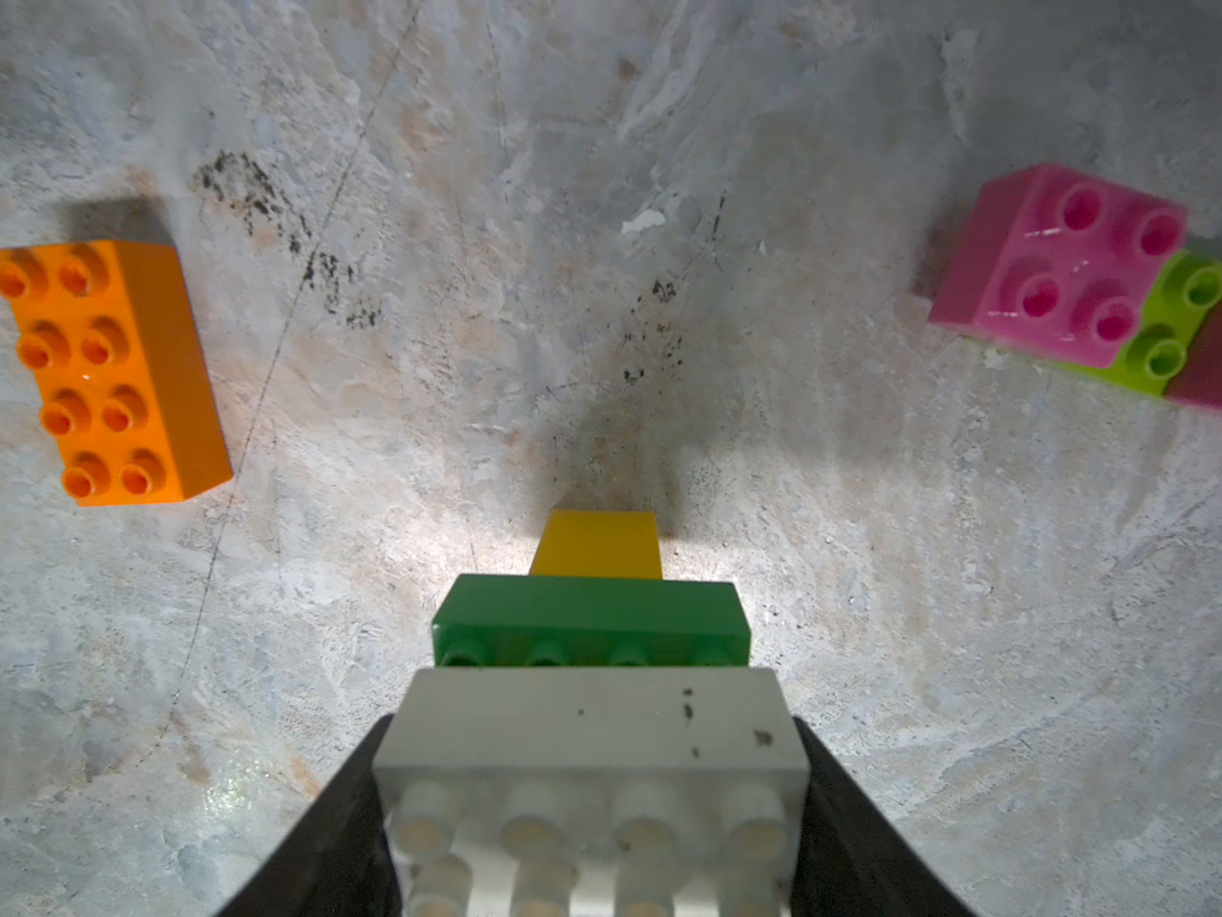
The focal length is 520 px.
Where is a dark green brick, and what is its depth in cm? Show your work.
Location: (507, 619)
Edges: (434, 619), (747, 623)
Span in the image = √((747 - 434)² + (623 - 619)²) = 313 px
True span ≈ 6.1 cm
Depth = focal length · true span / span in the image = 520 · 6.1 / 313 = 10.1 cm
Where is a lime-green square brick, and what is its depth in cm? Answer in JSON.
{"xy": [1189, 288], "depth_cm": 12.6}
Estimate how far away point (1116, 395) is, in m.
0.143
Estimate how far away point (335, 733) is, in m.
0.176
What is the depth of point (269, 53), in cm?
12.7
